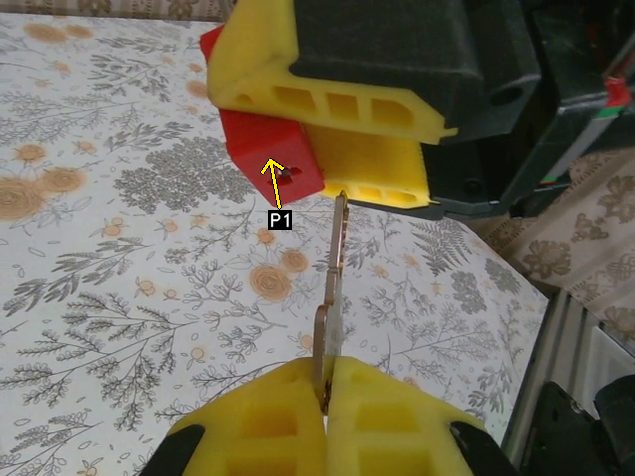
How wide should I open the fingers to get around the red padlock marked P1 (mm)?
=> 20 mm
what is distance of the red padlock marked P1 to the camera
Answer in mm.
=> 107 mm
